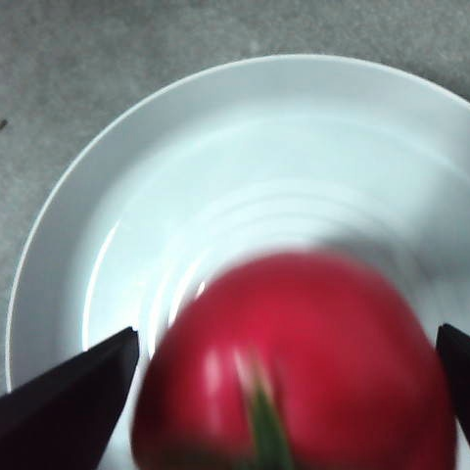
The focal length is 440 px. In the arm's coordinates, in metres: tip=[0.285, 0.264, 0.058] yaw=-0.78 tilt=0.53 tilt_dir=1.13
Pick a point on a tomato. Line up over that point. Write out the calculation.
Tomato: pixel (299, 362)
Spot straight below the gripper: (290, 339)
Error right in the picture ≈ 0.008 m
Error up in the picture ≈ 0.000 m
Picture right, in the arm's axes = (cos(yaw), sin(yaw)) = (cos(-0.78), sin(-0.78)) = (0.711, -0.703)
Picture up, in the arm's axes = (-sin(yaw), cos(yaw)) = (0.703, 0.711)
Move = error right × picture right + error up × picture up = 0.008 × (0.711, -0.703) + 0.000 × (0.703, 0.711) = (0.006, -0.006) m
New position = tip + move = (0.285, 0.264) + (0.006, -0.006) = (0.291, 0.258) m
Distance to move = √(0.006² + (-0.006)²) = 0.008 m
Lined up already (within 0.02 m)? 0.008 < 0.02, so yes
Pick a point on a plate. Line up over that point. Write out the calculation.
Plate: pixel (289, 146)
Spot straight below the gripper: (290, 339)
Error right in the picture ≈ -0.005 m
Error up in the picture ≈ 0.063 m
Picture right, in the arm's axes = (cos(yaw), sin(yaw)) = (cos(-0.78), sin(-0.78)) = (0.711, -0.703)
Picture up, in the arm's axes = (-sin(yaw), cos(yaw)) = (0.703, 0.711)
Move = error right × picture right + error up × picture up = -0.005 × (0.711, -0.703) + 0.063 × (0.703, 0.711) = (0.041, 0.048) m
New position = tip + move = (0.285, 0.264) + (0.041, 0.048) = (0.326, 0.312) m
Distance to move = √(0.041² + 0.048²) = 0.063 m
Lined up already (within 0.02 m)? 0.063 ≥ 0.02, so no
